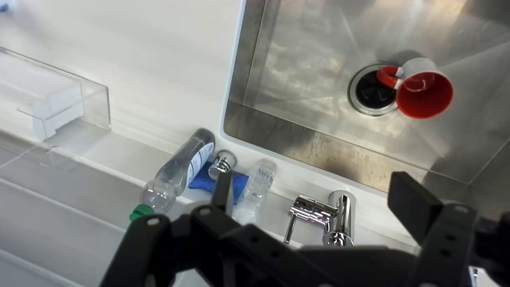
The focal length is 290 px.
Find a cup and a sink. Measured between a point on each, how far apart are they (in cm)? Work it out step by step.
Cup: pixel (424, 95), depth: about 56.5 cm
Sink: pixel (314, 79), depth: about 65.7 cm
Offset in the image plane: about 20.1 cm
Depth offset = 65.7 - 56.5 = 9.2 cm
Distance = sqrt(offset in the image plane^2 + depth offset^2) = sqrt(20.1^2 + 9.2^2) = 22.1 cm
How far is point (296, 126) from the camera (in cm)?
71.0
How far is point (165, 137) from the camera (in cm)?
63.7
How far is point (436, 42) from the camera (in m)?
0.551
